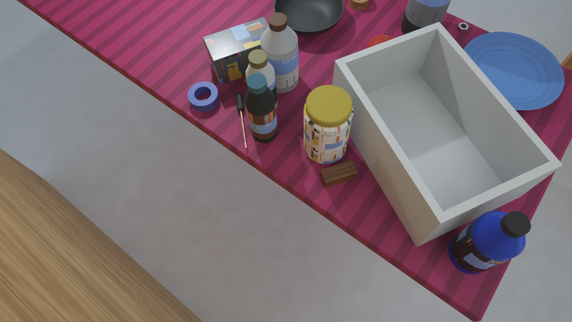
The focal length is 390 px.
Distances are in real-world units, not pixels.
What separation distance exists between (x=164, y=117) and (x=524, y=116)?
1310 millimetres

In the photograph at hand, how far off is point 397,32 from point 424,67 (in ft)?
0.403

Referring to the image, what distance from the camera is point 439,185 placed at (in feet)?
2.140

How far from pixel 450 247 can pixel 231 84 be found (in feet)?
1.594

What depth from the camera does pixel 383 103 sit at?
730 mm

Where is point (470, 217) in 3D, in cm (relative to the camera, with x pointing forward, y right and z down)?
(59.3, 28.2, 8.6)

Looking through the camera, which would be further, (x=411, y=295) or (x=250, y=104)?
(x=411, y=295)

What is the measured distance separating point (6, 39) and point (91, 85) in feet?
1.764

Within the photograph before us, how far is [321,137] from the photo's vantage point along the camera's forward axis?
1.954ft

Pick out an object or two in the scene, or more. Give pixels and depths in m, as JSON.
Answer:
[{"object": "box", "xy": [234, 49], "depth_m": 0.714}, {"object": "bottle", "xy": [489, 241], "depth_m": 0.492}, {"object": "jar", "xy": [327, 123], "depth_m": 0.564}]

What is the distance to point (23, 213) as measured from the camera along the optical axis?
650 mm

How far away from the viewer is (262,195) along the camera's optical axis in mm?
1450

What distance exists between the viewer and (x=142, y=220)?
142.4 centimetres

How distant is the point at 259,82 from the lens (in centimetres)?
58.1

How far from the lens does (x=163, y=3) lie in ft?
2.866

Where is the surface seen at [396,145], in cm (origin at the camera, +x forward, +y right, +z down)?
(55.7, 15.7, -2.2)

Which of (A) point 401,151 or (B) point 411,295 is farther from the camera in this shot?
(B) point 411,295
